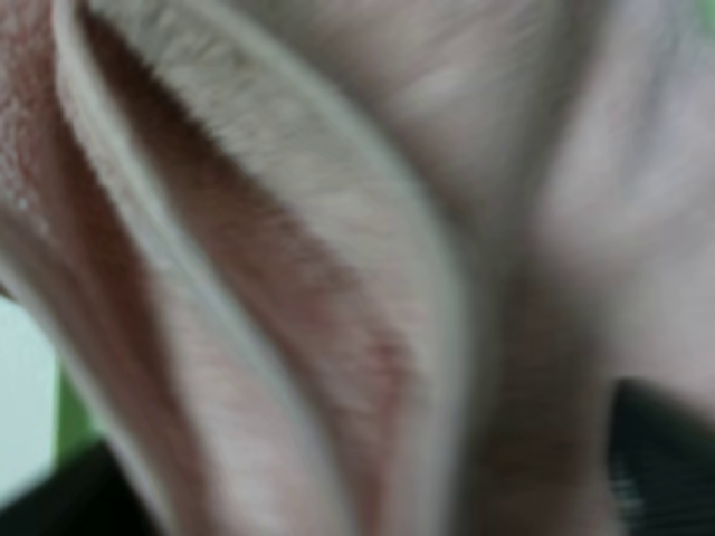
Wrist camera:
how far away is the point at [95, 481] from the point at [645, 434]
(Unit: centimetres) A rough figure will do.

Just about 9cm.

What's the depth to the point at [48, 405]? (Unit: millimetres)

It's roughly 248mm from the lens.

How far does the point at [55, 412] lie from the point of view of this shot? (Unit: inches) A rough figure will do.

It's 10in away.

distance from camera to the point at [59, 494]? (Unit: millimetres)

I'd estimate 102mm.

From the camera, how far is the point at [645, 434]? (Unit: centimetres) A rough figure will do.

Estimated at 12cm.

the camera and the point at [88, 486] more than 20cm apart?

No.

